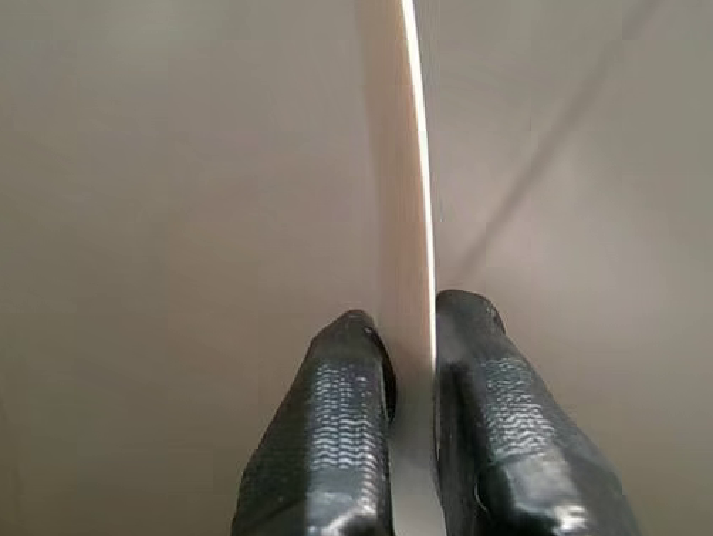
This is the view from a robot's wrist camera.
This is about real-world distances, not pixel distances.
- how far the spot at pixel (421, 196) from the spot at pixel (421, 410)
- roughly 3.2 centimeters
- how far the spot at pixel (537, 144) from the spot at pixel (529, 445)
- roughly 9.9 centimeters
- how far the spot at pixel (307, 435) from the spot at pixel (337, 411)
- roughly 0.5 centimeters
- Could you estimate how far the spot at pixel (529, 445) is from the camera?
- roughly 5.9 centimeters
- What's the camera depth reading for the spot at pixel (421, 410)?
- roughly 8.0 centimeters
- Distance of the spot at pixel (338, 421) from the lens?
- roughly 6.4 centimeters
